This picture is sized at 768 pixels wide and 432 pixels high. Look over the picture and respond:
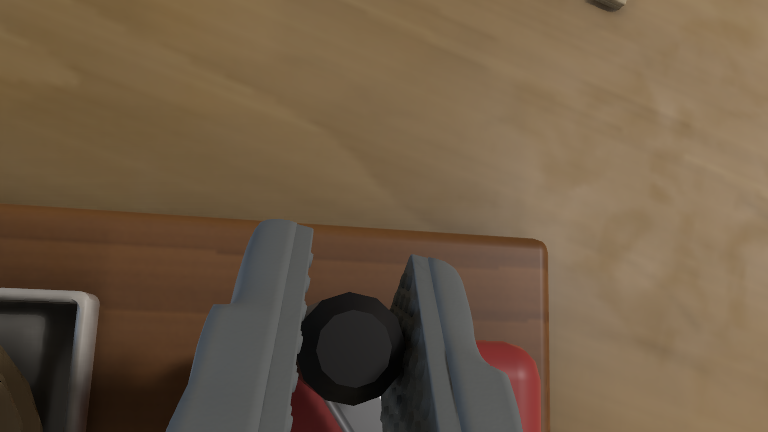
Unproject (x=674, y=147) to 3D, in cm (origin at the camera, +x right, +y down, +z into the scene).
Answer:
(12.0, -2.8, 27.5)

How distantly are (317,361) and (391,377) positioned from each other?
0.013 metres

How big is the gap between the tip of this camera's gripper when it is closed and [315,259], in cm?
6.2

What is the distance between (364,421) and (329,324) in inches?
1.83

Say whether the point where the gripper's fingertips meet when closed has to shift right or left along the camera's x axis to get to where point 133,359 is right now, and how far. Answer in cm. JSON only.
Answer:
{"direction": "left", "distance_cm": 6.4}

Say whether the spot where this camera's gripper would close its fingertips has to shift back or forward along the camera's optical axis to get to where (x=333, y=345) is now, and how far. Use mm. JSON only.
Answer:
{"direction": "back", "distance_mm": 42}

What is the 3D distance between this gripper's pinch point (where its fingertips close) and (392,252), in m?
0.066

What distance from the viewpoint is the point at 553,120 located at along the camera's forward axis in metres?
0.265

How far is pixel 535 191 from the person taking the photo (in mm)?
258

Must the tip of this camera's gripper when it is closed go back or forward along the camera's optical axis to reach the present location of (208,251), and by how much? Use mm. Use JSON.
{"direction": "forward", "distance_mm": 54}

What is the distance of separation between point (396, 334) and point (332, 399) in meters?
0.014

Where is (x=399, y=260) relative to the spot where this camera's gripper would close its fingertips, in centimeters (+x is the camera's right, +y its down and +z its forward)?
(1.3, 0.7, 6.5)

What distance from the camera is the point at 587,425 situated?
0.246 meters

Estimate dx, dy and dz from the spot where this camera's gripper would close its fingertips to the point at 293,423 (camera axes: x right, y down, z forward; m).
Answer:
(-0.014, 0.042, 0.012)

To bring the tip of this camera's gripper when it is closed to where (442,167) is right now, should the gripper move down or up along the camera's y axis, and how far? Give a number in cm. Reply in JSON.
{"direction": "up", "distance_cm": 2.6}

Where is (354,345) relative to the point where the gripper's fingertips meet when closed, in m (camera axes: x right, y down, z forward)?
(0.003, 0.013, -0.042)

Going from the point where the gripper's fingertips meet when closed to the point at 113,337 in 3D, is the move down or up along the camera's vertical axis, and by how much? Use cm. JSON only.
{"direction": "down", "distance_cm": 2.7}

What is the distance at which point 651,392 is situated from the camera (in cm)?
25.4

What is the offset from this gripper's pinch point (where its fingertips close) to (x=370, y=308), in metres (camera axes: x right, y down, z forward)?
(0.006, 0.007, -0.039)

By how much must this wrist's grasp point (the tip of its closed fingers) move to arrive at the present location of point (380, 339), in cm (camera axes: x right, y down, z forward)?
(0.7, 1.2, -4.1)
